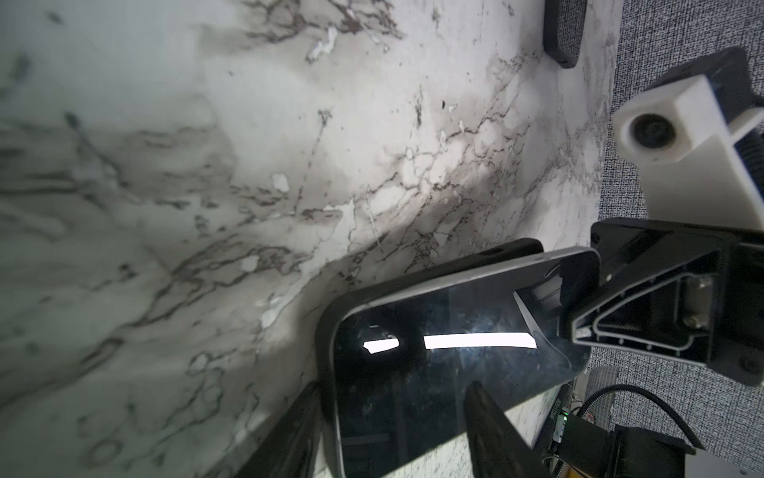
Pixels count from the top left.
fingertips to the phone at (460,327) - 3.7 cm.
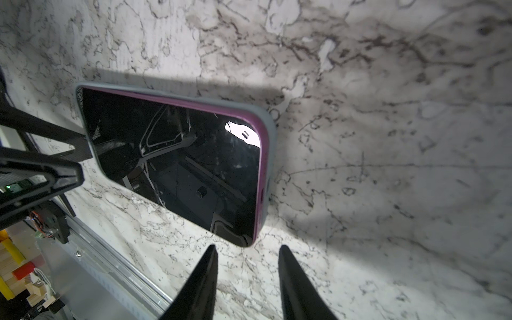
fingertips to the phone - 6.1 cm.
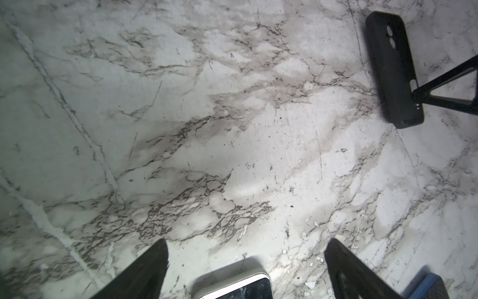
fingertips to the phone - 7.9 cm.
